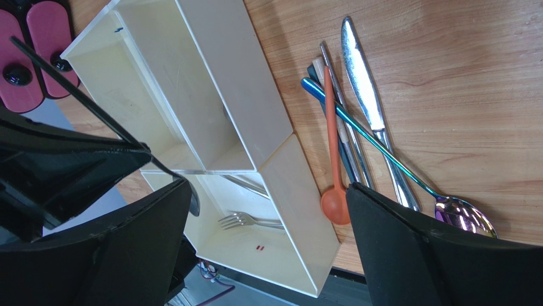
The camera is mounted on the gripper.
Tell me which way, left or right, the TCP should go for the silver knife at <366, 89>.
right
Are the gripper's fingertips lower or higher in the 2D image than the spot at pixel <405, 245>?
higher
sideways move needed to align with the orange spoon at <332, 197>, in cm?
7.1 cm to the right
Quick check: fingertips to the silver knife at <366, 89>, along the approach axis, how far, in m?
around 0.095 m
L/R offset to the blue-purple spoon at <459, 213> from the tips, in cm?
15.6 cm to the right
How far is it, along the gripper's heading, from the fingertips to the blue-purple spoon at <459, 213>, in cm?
around 2.0 cm
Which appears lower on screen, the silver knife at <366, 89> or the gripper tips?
the gripper tips
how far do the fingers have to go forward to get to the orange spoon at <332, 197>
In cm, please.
around 6.9 cm
